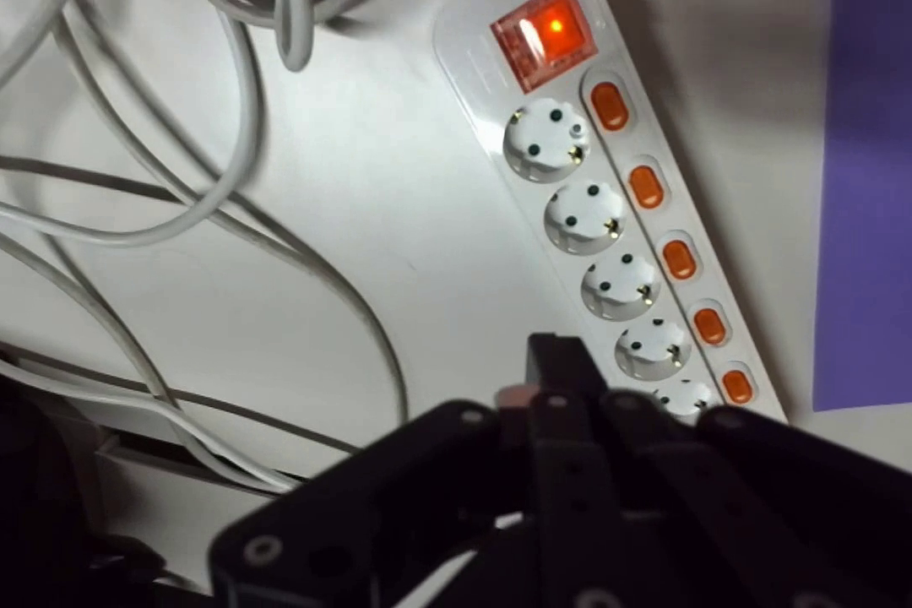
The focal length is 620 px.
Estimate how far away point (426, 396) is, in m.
0.409
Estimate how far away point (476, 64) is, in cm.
27.1
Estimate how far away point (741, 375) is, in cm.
33.4
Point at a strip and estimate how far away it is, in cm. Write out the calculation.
Location: (471, 59)
Opposite edges: (538, 244), (683, 182)
Span in pixels = √((683 − 538)² + (244 − 182)²) = 158 px
Actual span ≈ 7.3 cm
Distance from the camera = focal length × actual span / span in pixels = 620 × 7.3 / 158 = 28.6 cm
